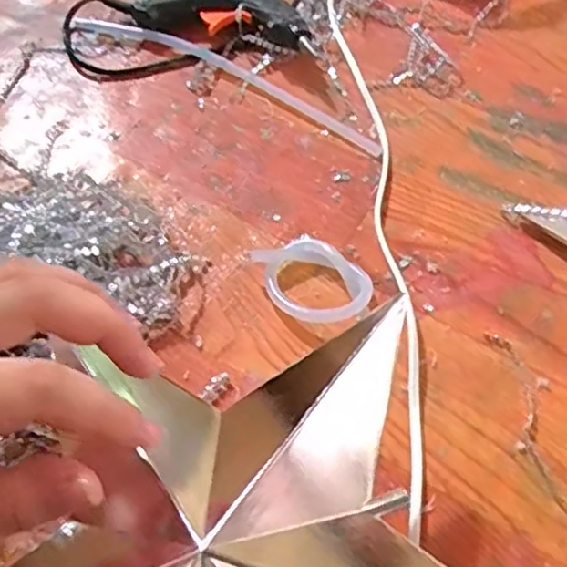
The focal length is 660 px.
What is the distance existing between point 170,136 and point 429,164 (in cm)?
18.4

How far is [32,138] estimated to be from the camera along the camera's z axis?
1.546ft

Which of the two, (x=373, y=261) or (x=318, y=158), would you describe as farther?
(x=318, y=158)

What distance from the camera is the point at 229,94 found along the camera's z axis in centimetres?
48.7

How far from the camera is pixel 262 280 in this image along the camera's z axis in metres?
0.399

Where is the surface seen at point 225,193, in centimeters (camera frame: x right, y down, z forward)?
(-3.8, -6.0, 43.5)

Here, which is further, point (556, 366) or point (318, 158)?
point (318, 158)

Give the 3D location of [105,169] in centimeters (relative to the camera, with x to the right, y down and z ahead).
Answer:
(-12.5, -8.1, 46.0)

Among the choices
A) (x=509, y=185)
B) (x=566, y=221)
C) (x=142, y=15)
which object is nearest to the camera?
(x=566, y=221)

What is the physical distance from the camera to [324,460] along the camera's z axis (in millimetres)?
252

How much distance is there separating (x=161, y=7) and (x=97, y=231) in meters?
0.238

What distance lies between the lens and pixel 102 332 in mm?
225

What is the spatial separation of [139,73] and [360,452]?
36.2 centimetres

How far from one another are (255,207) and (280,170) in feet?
0.116

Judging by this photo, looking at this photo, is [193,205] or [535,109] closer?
[193,205]

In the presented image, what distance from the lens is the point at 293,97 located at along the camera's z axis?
48.5cm

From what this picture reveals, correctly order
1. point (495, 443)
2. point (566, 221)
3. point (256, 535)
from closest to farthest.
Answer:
point (256, 535) → point (495, 443) → point (566, 221)

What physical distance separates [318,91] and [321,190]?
95 mm

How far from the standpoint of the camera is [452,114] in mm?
482

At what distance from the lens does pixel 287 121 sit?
0.475 metres

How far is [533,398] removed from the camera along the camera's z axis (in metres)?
0.360

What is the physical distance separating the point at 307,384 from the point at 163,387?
0.242 feet

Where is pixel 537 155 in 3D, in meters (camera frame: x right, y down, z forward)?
(0.180, -0.091, 0.464)
